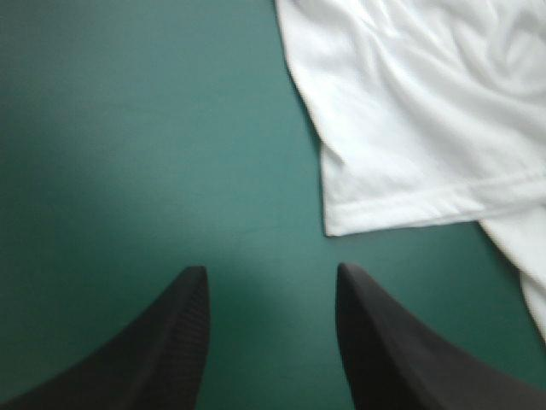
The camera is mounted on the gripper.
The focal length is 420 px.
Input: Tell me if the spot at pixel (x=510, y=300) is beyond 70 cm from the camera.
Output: No.
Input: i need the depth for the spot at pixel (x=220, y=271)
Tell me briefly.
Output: 26.7 cm from the camera.
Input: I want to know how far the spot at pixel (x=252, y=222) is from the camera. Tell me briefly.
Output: Close to 27.4 cm.
